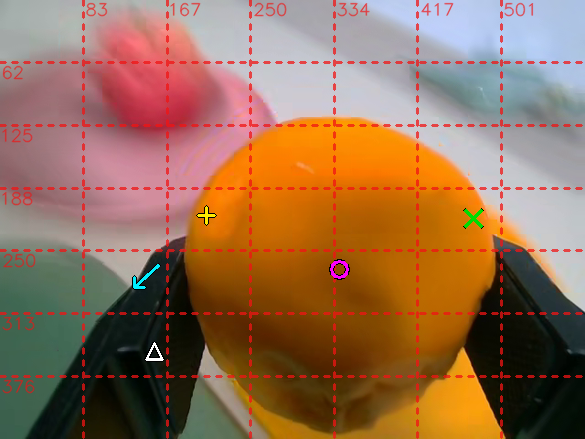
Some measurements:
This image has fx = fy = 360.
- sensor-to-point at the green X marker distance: 6.7 cm
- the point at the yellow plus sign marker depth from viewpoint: 6.7 cm
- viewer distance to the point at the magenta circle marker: 5.8 cm
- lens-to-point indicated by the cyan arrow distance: 6.7 cm
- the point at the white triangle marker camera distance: 6.0 cm
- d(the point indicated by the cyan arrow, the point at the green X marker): 6.4 cm
